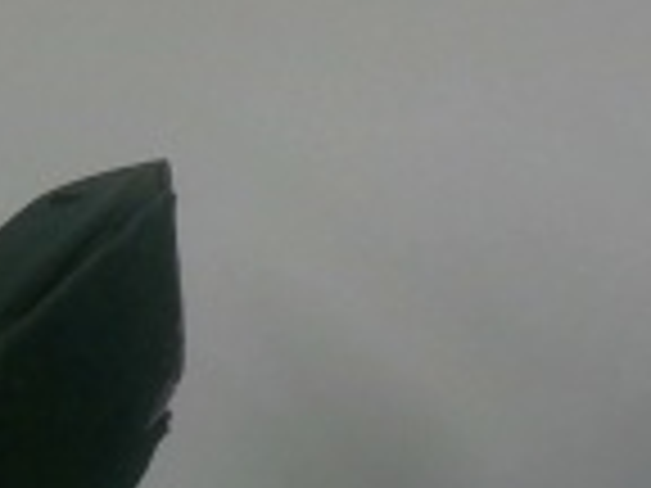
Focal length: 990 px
- Which one is farther, camera-wise: the surface at x=522, y=345 or the surface at x=517, y=88?
- the surface at x=517, y=88
- Could you estimate how far the surface at x=56, y=295 is from the camera? In millimetres, please.
- ~75 mm
- Checking: how far is the surface at x=558, y=445 from my camera right now? In millimetres, please.
- ~158 mm
- Which one's nearer, the surface at x=608, y=327 or the surface at x=287, y=119?
- the surface at x=608, y=327
- Please tell me the depth of the surface at x=639, y=295 as seen from the camera. In millimetres, please.
- ~170 mm
